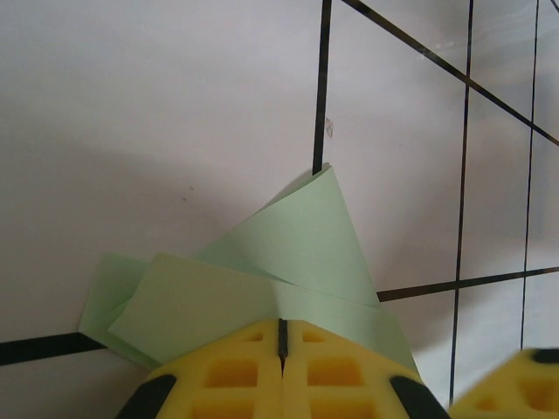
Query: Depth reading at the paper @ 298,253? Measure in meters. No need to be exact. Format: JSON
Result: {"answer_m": 0.10}
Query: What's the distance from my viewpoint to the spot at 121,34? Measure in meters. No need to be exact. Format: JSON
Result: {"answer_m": 0.07}
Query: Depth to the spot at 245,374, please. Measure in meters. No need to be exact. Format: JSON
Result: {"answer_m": 0.07}
